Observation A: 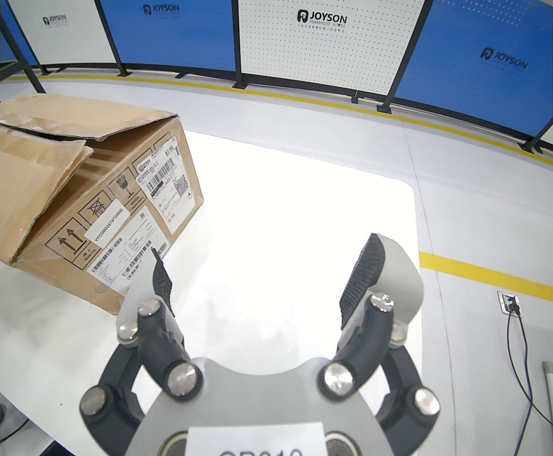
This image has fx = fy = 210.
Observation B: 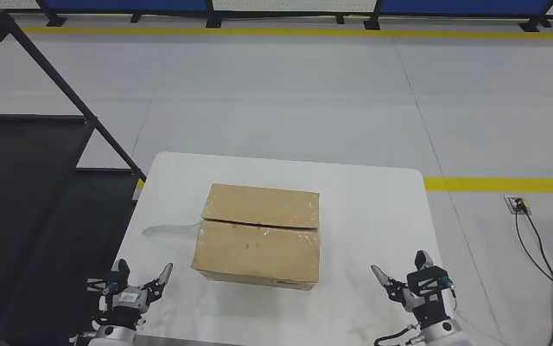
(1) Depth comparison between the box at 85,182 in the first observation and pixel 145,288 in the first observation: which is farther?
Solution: My answer is the box at 85,182 in the first observation.
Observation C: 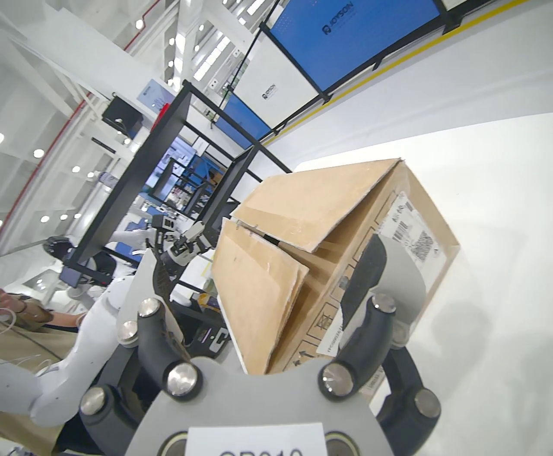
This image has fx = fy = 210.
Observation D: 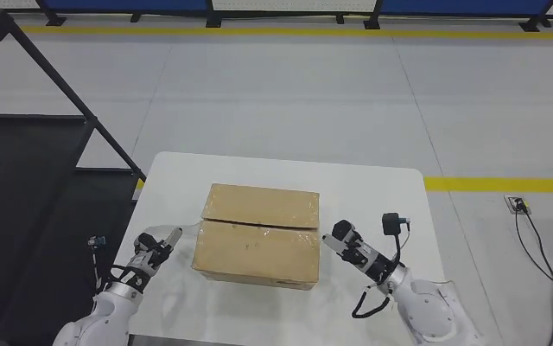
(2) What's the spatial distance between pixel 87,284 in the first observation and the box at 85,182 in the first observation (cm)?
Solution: Estimated: 11.0 cm.
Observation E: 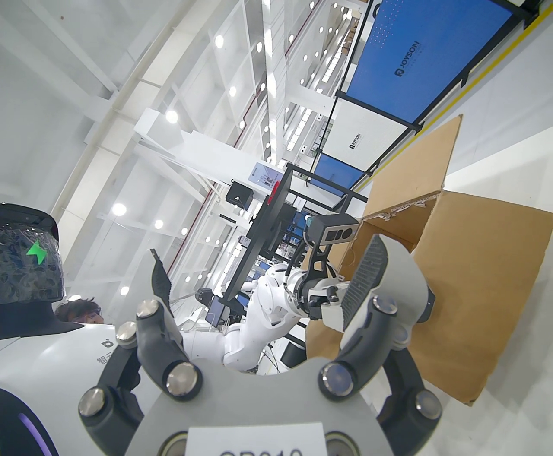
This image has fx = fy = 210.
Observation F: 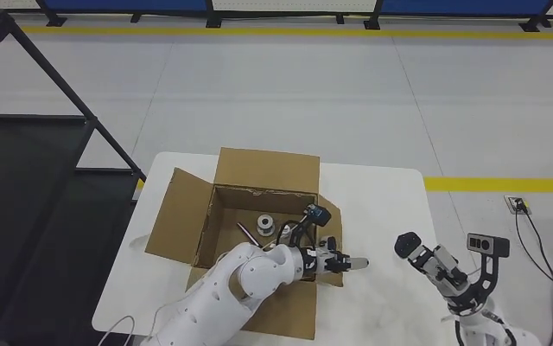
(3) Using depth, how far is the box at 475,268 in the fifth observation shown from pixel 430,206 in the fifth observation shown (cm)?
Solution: Roughly 11.5 cm in a straight line.
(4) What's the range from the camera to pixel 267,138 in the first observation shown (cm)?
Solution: The camera is 166.1 cm from pixel 267,138 in the first observation shown.
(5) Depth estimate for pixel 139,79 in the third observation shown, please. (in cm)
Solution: The camera is 288.0 cm from pixel 139,79 in the third observation shown.
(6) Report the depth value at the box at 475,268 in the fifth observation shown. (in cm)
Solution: Roughly 23.8 cm.
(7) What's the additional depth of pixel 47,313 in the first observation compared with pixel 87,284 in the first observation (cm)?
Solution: 4.6 cm farther.
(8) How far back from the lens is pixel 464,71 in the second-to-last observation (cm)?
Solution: Its depth is about 184.2 cm.
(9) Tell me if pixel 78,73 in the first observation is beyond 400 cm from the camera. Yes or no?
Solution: No
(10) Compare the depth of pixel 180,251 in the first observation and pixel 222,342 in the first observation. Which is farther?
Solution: Pixel 180,251 in the first observation.
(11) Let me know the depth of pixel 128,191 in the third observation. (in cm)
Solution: Close to 81.8 cm.
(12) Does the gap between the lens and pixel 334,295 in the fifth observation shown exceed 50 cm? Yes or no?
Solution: No
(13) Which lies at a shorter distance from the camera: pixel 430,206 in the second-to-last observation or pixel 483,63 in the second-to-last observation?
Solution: pixel 430,206 in the second-to-last observation
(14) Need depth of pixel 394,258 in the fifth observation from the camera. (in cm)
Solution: Somewhere near 8.0 cm.
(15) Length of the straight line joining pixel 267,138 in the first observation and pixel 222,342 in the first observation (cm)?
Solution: Just about 162.9 cm.
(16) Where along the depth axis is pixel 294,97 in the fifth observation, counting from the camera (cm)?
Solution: Somewhere near 576.5 cm.
